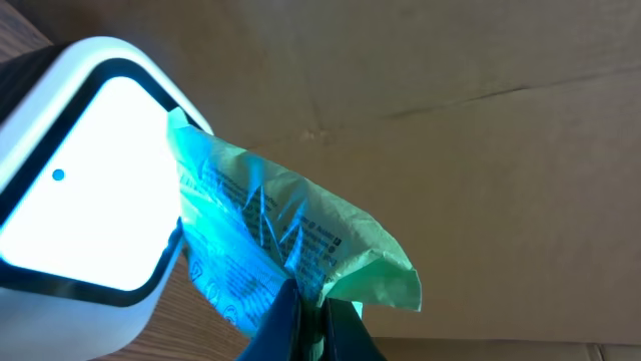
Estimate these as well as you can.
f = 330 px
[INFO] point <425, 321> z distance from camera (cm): 55.8
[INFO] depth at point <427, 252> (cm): 36.8
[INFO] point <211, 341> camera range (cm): 26.0
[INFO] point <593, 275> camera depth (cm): 38.1
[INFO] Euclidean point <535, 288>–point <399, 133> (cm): 34.1
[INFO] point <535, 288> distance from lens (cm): 42.1
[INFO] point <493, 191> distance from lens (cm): 27.8
